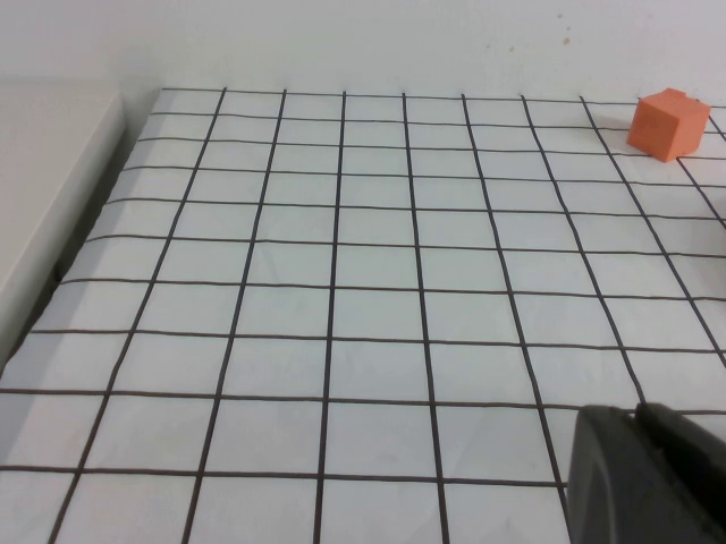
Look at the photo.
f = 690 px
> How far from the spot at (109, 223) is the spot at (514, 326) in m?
0.288
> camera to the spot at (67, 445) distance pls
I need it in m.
0.345
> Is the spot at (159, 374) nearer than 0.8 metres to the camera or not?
Yep
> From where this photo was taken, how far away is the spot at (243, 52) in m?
0.635
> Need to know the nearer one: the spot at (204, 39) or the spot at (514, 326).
spot at (514, 326)
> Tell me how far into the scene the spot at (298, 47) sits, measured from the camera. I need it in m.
0.636
